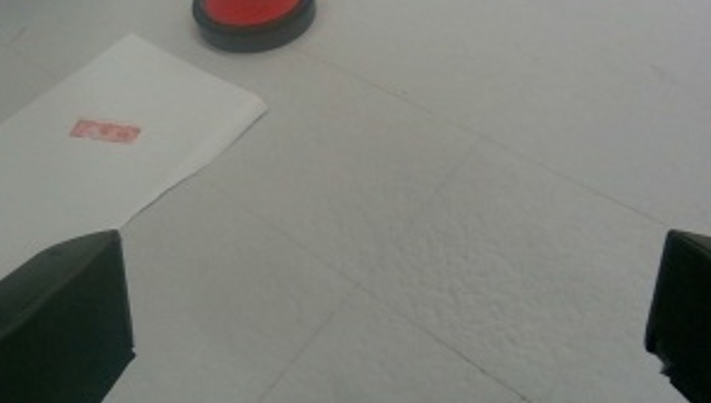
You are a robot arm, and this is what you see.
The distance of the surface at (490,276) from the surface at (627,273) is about 5.0 centimeters.
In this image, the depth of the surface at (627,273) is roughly 19.5 centimeters.
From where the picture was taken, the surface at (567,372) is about 17.5 centimeters away.
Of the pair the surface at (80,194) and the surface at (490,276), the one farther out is the surface at (80,194).
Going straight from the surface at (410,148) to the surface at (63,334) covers 18.3 centimeters.
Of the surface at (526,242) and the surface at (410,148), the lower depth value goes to the surface at (526,242).
